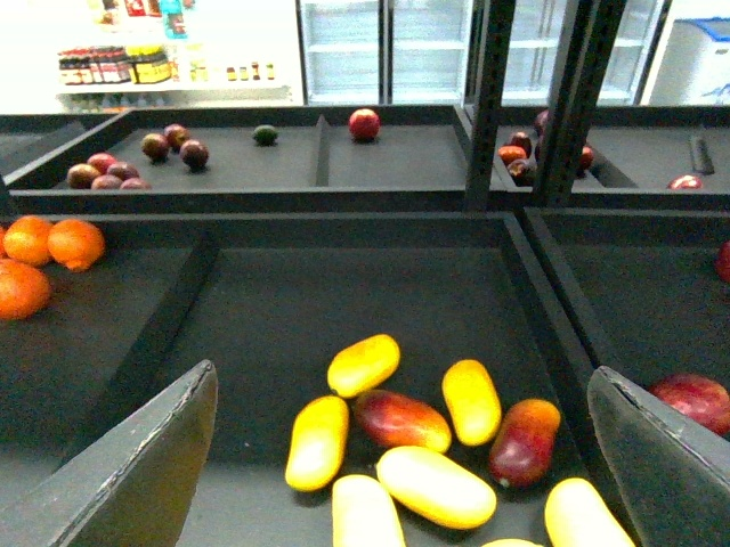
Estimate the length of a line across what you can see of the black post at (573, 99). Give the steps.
True span ~ 7.9 cm
Endpoints: (551, 93), (595, 106)
Apparent span = sqrt((595 - 551)**2 + (106 - 93)**2) = 46 px
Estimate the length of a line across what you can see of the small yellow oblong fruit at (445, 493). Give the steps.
True span ~ 11.9 cm
Endpoints: (383, 456), (488, 519)
Apparent span = sqrt((488 - 383)**2 + (519 - 456)**2) = 122 px
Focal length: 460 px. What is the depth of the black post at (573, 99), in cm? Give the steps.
Depth = focal length * true span / apparent span = 460 * 7.9 / 46 = 79.0 cm
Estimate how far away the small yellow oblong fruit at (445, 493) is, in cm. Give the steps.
Depth = focal length * true span / apparent span = 460 * 11.9 / 122 = 44.9 cm
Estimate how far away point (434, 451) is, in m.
0.492
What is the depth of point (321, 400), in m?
0.568
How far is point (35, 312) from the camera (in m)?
0.747
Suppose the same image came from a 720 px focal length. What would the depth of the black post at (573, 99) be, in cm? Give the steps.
Depth = focal length * true span / apparent span = 720 * 7.9 / 46 = 123.7 cm
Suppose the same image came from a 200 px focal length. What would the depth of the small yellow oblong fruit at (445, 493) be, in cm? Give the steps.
Depth = focal length * true span / apparent span = 200 * 11.9 / 122 = 19.5 cm
